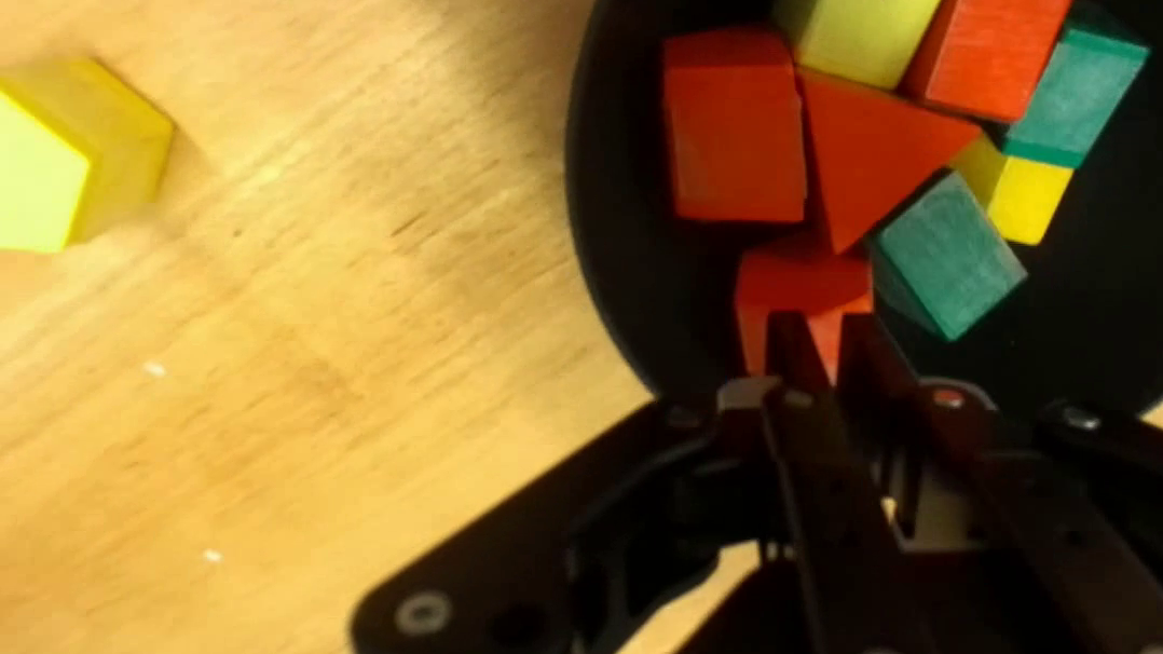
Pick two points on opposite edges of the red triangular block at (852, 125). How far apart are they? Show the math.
Real size: about 3.7 cm
Endpoints: (809, 73), (910, 195)
Size in the image = sqrt((910 - 809)^2 + (195 - 73)^2) = 158 px
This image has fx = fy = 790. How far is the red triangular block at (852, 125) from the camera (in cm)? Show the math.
Depth = focal length * real size / size in the image = 790 * 3.7 / 158 = 18.5 cm
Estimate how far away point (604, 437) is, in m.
0.115
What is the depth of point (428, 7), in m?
0.210
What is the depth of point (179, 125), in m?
0.216
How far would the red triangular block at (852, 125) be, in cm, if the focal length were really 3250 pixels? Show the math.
Depth = focal length * real size / size in the image = 3250 * 3.7 / 158 = 76.1 cm
